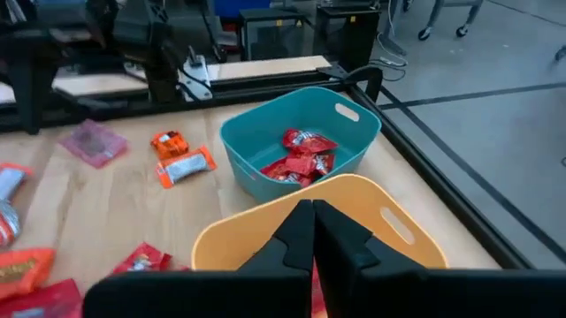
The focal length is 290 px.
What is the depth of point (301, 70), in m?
0.690
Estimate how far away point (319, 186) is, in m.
0.311
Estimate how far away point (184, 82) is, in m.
0.561
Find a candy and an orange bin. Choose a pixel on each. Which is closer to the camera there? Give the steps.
Candy: at (305, 141), depth ≈ 45.1 cm
Orange bin: at (234, 237), depth ≈ 28.4 cm
Depths: 28.4 < 45.1
Closer: orange bin
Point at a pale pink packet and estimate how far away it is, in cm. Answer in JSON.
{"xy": [93, 142], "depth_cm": 45.9}
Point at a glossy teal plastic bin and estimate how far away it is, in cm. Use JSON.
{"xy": [313, 109], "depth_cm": 48.3}
